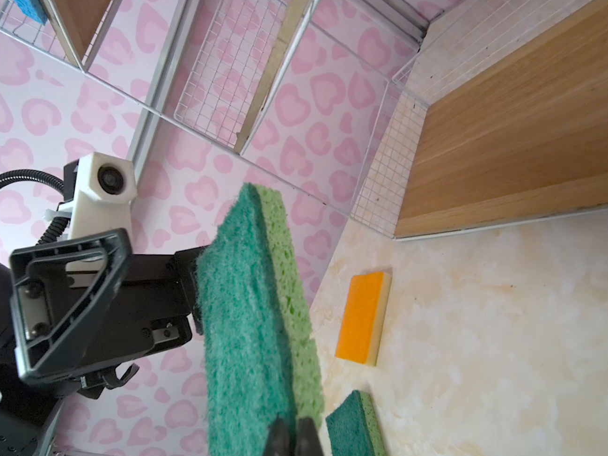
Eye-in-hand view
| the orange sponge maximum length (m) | 0.114 |
